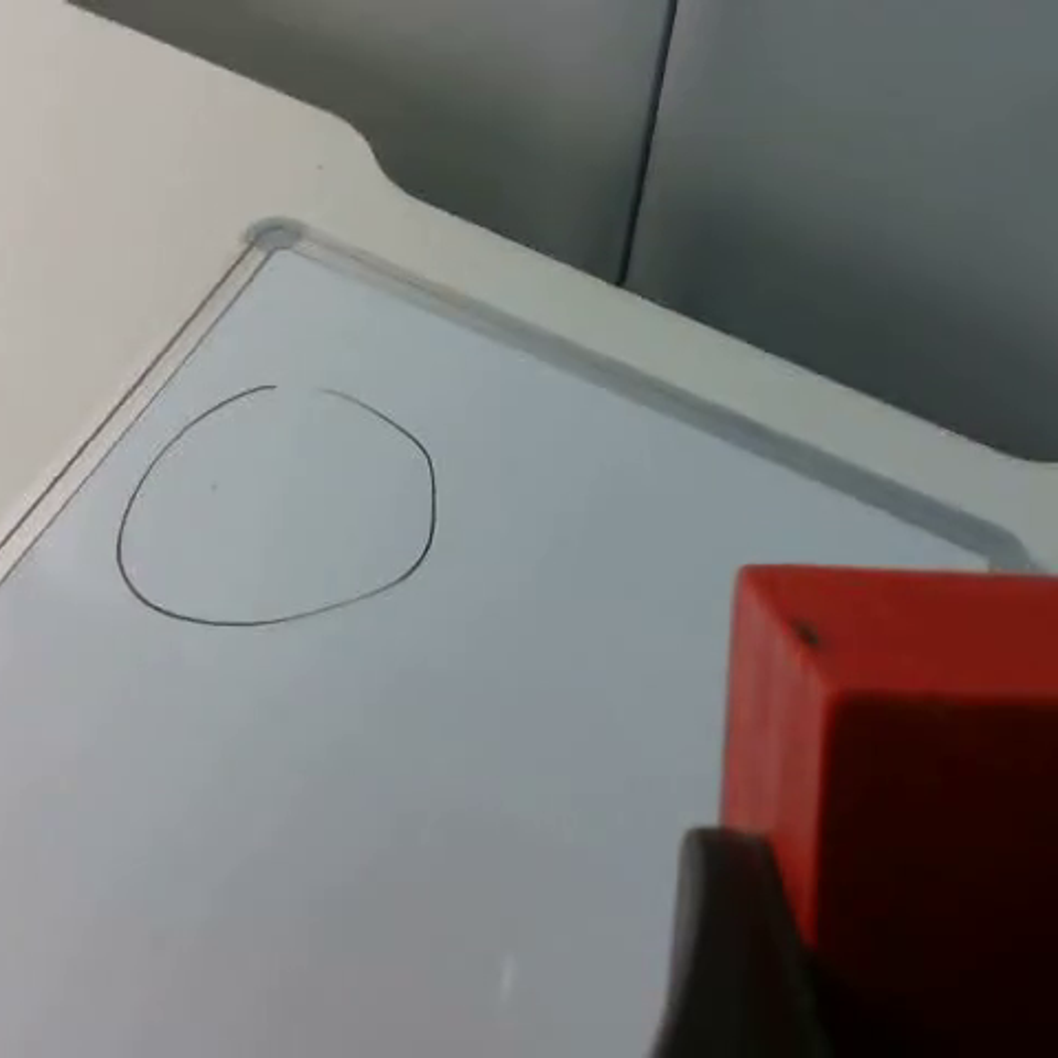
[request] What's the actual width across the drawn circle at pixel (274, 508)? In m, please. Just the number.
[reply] 0.130
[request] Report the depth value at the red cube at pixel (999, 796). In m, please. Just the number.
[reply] 0.095
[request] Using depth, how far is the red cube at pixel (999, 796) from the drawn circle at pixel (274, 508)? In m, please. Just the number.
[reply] 0.503
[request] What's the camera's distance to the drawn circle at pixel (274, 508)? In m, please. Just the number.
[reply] 0.576
